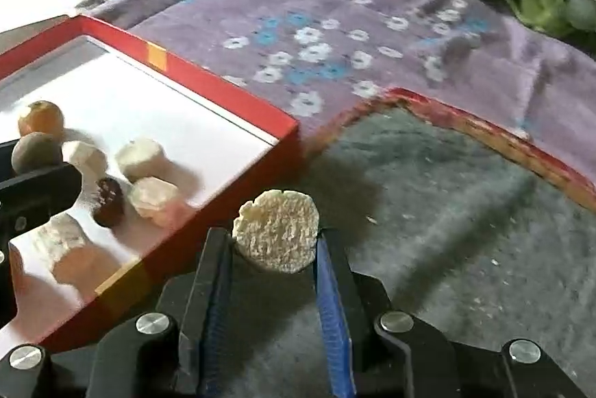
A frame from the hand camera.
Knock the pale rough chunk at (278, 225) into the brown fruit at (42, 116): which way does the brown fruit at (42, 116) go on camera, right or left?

left

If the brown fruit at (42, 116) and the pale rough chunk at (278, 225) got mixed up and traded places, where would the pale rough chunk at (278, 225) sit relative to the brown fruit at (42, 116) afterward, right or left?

left

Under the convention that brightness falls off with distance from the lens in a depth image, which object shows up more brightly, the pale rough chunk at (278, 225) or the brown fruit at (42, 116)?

the pale rough chunk

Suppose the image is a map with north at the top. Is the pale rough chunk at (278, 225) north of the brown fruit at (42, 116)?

no

